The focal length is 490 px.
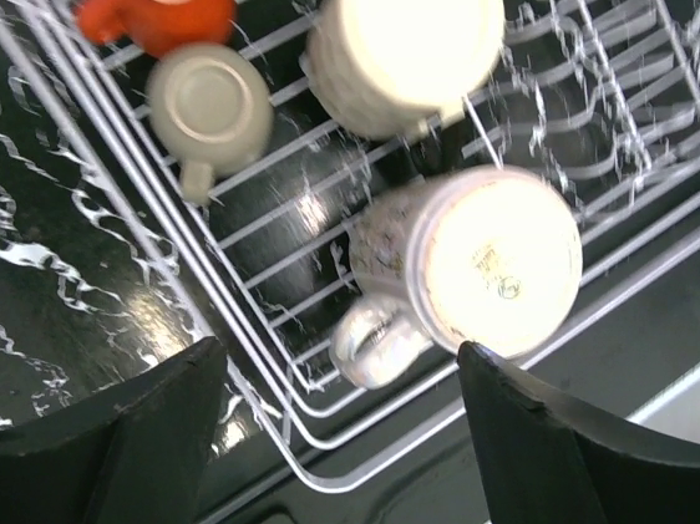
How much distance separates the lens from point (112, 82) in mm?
298

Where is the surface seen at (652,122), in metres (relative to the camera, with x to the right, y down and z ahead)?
(0.239, -0.110, 0.384)

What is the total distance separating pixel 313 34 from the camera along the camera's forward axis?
0.895 feet

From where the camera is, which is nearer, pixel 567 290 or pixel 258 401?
pixel 567 290

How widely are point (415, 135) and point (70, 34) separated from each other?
214 millimetres

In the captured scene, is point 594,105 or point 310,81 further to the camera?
point 594,105

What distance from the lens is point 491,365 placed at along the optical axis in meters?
0.12

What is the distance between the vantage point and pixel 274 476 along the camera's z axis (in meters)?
0.34

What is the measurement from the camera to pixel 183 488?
10.3cm

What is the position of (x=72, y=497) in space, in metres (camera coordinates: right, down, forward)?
(-0.036, 0.031, 0.061)

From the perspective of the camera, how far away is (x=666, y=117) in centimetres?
38.7

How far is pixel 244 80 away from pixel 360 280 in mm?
129

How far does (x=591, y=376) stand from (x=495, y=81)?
0.24 meters

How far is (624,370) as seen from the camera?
38.8cm

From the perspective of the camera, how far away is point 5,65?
28.6cm

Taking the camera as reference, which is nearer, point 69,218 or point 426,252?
point 426,252

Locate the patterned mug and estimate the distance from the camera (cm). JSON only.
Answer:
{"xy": [486, 270], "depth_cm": 21.0}

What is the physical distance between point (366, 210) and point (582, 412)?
230 millimetres
